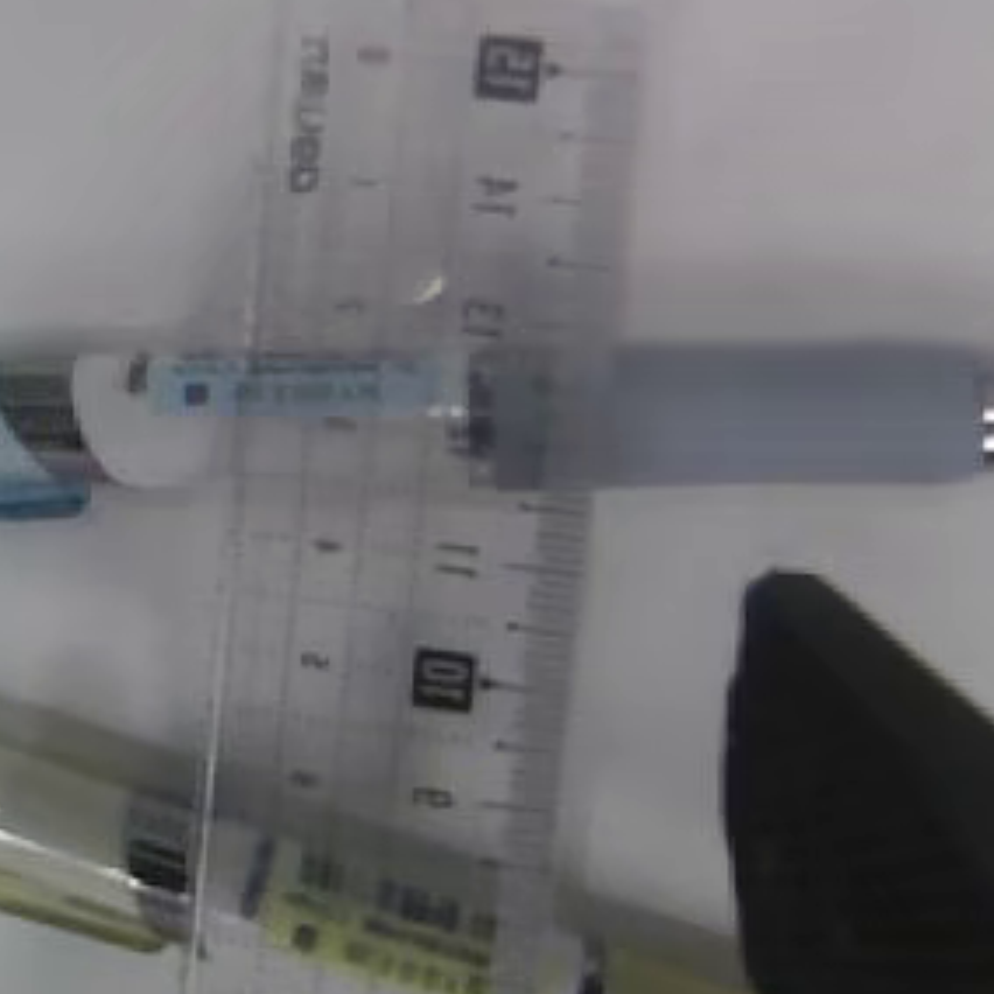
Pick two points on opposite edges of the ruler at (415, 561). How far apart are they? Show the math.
Actual size ≈ 3.1 cm
Endpoints: (229, 542), (584, 579)
Size in the image = √((584 − 229)² + (579 − 542)²) = 357 px
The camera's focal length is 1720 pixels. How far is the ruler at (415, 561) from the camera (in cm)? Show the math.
Distance from the camera = focal length × actual size / size in the image = 1720 × 3.1 / 357 = 14.9 cm
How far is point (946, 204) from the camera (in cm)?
14.2
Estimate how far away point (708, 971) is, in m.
0.152
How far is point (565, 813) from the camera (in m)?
0.152
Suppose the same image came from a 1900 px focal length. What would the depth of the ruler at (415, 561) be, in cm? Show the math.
Distance from the camera = focal length × actual size / size in the image = 1900 × 3.1 / 357 = 16.5 cm
